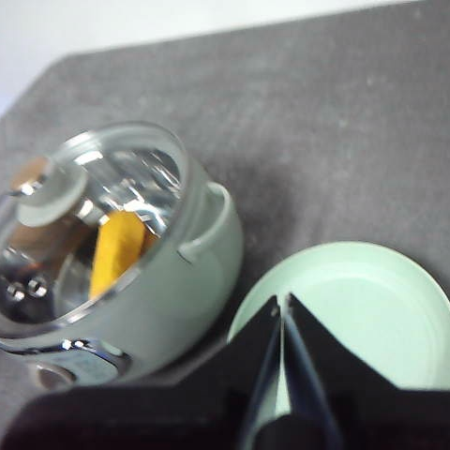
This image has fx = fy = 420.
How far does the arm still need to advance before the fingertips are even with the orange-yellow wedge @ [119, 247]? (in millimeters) 277 mm forward.
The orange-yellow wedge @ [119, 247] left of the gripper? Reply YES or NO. YES.
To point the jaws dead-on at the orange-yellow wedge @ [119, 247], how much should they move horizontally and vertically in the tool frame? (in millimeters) 165 mm left; 106 mm down.
